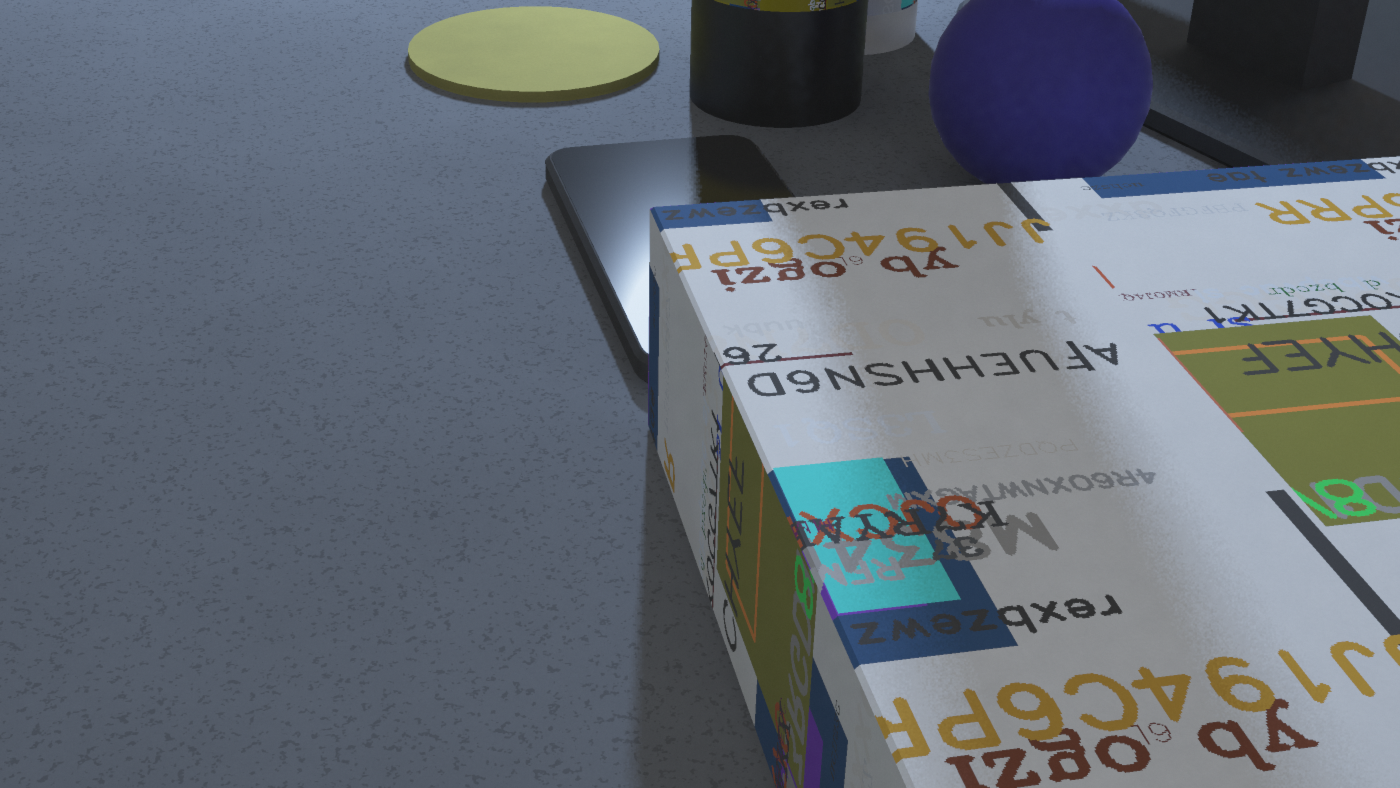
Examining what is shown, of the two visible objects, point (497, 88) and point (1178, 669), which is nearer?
point (1178, 669)

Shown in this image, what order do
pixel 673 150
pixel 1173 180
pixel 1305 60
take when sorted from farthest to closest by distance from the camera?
pixel 1305 60
pixel 673 150
pixel 1173 180

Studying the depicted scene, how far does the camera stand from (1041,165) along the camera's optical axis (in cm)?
51.0

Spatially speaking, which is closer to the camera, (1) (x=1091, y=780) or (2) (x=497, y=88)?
(1) (x=1091, y=780)

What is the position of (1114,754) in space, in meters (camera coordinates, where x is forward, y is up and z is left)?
(0.239, -0.049, -0.057)

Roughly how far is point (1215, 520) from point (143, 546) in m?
0.221

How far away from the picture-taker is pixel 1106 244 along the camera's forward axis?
37.7 centimetres

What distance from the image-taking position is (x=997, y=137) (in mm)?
508

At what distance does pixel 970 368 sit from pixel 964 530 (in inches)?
2.12

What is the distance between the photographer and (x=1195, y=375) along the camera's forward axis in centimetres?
32.9

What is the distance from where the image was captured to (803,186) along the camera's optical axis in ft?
1.783

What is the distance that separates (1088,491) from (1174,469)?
1.8cm

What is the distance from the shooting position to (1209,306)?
0.354m

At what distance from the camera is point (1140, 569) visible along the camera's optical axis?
0.904 ft

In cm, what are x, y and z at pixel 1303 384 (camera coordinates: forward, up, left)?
(32.7, 0.2, -11.3)

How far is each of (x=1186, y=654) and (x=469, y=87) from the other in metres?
0.401

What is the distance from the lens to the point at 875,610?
265mm

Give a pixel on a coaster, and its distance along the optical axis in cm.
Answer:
(533, 54), 62.8 cm
